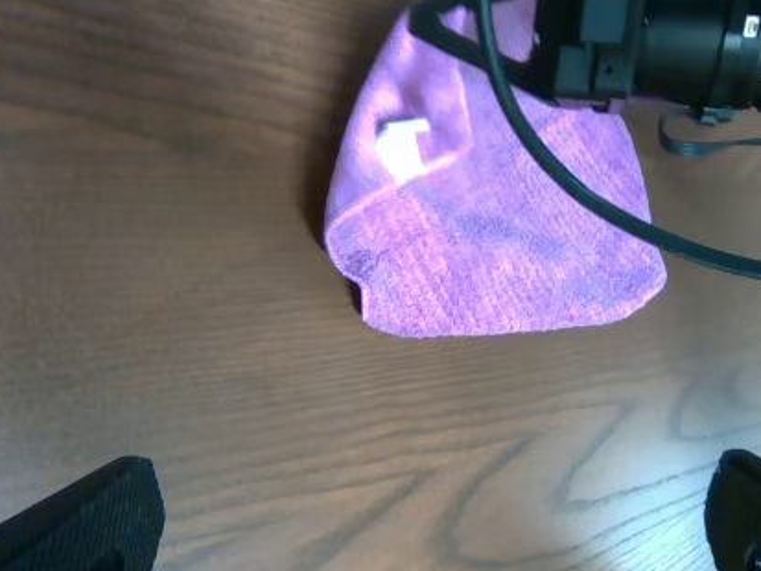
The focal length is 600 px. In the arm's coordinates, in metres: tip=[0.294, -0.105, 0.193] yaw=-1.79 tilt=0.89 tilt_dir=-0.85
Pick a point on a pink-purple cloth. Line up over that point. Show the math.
Pink-purple cloth: pixel (478, 256)
Going straight down, the gripper lands at: (140, 431)
Gap right in the picture ≈ 0.175 m
Gap up in the picture ≈ 0.099 m
Picture right, in the arm's axes = (cos(yaw), sin(yaw)) = (cos(-1.79), sin(-1.79)) = (-0.217, -0.976)
Picture up, in the arm's axes = (-sin(yaw), cos(yaw)) = (0.976, -0.217)
Move = gap right · picture right + gap up · picture up = 0.175 · (-0.217, -0.976) + 0.099 · (0.976, -0.217) = (0.059, -0.192) m
New position = tip + move = (0.294, -0.105) + (0.059, -0.192) = (0.353, -0.297) m
Distance to move = √(0.059² + (-0.192)²) = 0.201 m
Lined up before moving (within 0.02 m)? 0.201 ≥ 0.02, so no
